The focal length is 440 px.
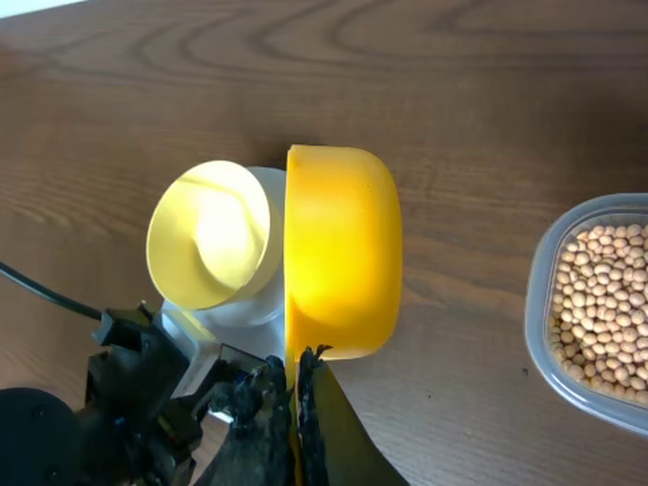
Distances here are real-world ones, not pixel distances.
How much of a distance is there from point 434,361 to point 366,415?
6.6 centimetres

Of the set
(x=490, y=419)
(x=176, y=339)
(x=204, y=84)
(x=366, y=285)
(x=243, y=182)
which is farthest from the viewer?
(x=204, y=84)

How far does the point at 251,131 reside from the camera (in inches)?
17.60

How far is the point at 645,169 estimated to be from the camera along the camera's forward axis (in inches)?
12.24

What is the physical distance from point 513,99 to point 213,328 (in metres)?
0.31

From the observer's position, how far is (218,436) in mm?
379

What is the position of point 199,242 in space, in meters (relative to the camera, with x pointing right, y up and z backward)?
(-0.112, 0.001, -0.382)

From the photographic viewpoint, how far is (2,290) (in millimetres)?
547

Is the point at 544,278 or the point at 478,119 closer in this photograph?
the point at 544,278

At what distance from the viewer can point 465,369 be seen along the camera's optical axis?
32.0 cm

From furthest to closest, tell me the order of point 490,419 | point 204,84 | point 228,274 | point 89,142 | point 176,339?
point 89,142 > point 204,84 > point 228,274 > point 490,419 > point 176,339

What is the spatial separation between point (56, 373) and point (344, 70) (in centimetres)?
45.5

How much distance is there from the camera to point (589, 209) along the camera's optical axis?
0.25m

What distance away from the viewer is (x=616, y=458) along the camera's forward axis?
0.915 feet

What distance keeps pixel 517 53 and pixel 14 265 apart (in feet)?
2.06

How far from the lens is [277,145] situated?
430 mm

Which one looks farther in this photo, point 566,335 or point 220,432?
point 220,432

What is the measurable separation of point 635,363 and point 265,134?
342 millimetres

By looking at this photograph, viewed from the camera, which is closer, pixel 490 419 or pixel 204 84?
pixel 490 419

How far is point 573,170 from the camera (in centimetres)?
32.7

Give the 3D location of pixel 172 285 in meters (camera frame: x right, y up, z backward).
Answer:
(-0.124, -0.035, -0.346)

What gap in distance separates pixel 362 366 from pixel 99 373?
0.633 feet

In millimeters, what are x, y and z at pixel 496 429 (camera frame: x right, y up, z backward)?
(114, -125, -305)
